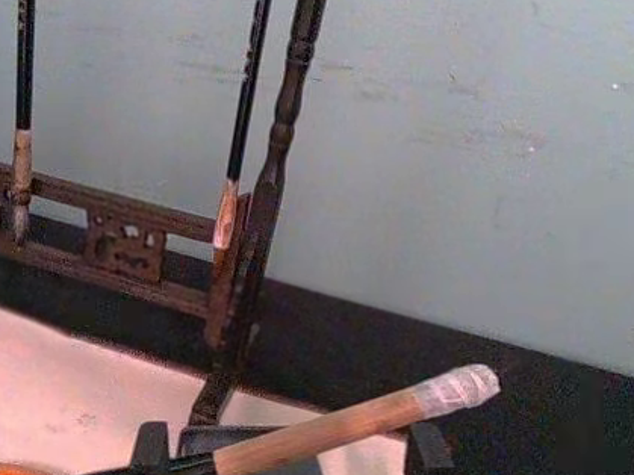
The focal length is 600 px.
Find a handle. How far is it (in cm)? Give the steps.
Pixel: (465, 388)
Edge pixels: (216, 465), (497, 377)
Apparent size = √((497 - 216)² + (465 - 377)²) = 294 px
Actual size ≈ 11.4 cm
Depth = focal length · actual size / apparent size = 600 · 11.4 / 294 = 23.3 cm
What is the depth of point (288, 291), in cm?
49.7
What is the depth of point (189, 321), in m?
0.417
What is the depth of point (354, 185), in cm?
46.9
